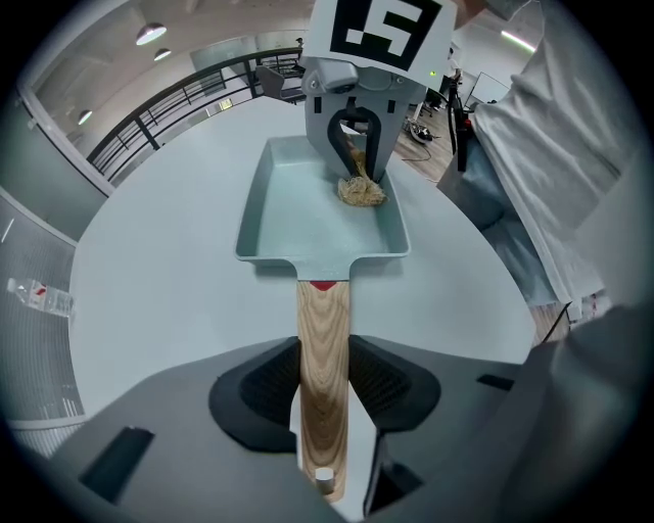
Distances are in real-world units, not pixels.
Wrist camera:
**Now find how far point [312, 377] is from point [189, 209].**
I'd say 0.264 metres.

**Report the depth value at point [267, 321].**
That's 0.131 metres.

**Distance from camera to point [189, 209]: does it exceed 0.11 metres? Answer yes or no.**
Yes.

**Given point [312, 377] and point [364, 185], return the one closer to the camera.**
Point [312, 377] is closest.

